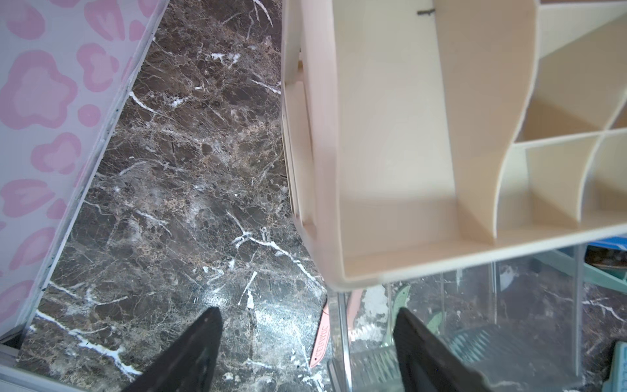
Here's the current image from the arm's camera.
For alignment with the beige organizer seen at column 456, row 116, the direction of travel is right.
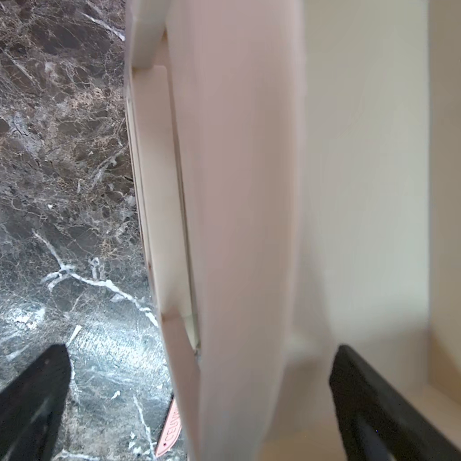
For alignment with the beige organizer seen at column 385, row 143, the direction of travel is right.
